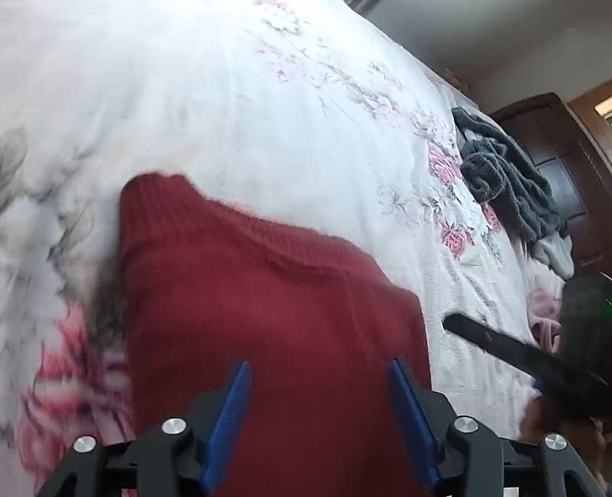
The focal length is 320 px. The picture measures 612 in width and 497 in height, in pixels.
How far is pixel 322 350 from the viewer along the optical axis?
0.585 ft

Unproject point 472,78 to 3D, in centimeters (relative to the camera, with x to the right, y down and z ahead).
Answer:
(108.2, -116.6, 169.3)

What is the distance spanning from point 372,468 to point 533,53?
2.371 m

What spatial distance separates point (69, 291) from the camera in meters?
0.126

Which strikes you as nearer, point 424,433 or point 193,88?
point 424,433

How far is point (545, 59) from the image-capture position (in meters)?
1.308

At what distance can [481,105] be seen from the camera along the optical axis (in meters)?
1.615

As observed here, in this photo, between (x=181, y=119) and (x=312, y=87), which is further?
(x=312, y=87)

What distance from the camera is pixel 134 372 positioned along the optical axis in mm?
119

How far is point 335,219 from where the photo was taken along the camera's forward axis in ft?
1.056

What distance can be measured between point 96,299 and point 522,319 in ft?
2.477

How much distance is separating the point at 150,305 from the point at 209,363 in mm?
39

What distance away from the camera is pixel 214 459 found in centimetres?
6.6

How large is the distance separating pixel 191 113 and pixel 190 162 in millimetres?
66

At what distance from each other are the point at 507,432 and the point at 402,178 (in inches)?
17.48

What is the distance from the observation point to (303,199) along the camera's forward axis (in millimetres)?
303

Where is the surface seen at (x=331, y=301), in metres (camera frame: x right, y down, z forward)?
(0.017, 0.035, 0.205)

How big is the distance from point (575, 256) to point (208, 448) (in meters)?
1.417

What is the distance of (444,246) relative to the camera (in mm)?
465

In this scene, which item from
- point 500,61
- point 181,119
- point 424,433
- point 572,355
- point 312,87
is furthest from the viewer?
point 500,61

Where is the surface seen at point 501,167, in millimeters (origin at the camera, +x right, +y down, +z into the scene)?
(535, -238, 744)

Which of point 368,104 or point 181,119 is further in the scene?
point 368,104

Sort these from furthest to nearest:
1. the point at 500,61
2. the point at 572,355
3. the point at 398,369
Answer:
the point at 500,61 → the point at 572,355 → the point at 398,369
